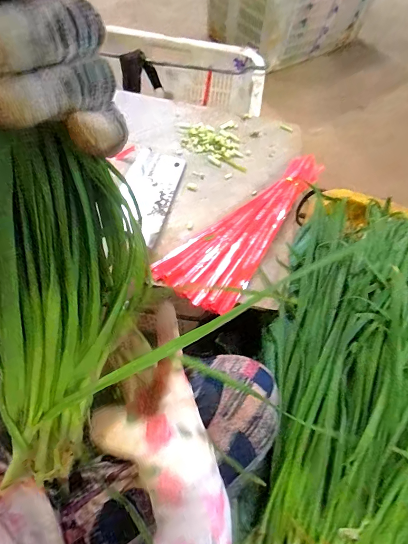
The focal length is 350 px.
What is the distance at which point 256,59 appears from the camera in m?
0.84

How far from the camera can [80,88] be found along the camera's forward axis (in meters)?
0.14

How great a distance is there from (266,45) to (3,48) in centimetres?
150.1

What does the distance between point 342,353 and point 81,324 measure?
0.32 metres

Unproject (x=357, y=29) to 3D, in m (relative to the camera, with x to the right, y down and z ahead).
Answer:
(0.708, -1.119, 1.592)

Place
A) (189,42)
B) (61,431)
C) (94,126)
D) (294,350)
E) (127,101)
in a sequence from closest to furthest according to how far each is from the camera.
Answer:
1. (94,126)
2. (61,431)
3. (294,350)
4. (127,101)
5. (189,42)

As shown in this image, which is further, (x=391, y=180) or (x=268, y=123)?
(x=391, y=180)

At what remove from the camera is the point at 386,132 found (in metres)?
1.36

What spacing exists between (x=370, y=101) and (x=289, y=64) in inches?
14.54

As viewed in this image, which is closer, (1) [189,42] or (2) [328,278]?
(2) [328,278]

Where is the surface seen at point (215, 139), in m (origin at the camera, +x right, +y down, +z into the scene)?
(0.022, -0.250, 0.650)

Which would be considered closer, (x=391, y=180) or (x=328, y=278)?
(x=328, y=278)

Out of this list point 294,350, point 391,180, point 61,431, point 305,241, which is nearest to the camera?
point 61,431

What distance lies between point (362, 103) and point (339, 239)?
1223 mm

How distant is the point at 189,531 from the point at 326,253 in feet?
1.26

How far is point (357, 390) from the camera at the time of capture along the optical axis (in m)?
0.40

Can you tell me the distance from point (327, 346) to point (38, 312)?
1.125ft

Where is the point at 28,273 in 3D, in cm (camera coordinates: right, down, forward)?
(-9.4, 0.1, 18.5)

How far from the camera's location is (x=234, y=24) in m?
1.38

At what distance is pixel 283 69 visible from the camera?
56.77 inches

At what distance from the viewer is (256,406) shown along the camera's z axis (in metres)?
0.34

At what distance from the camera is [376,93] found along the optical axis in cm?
147.0

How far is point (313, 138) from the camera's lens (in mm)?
1302
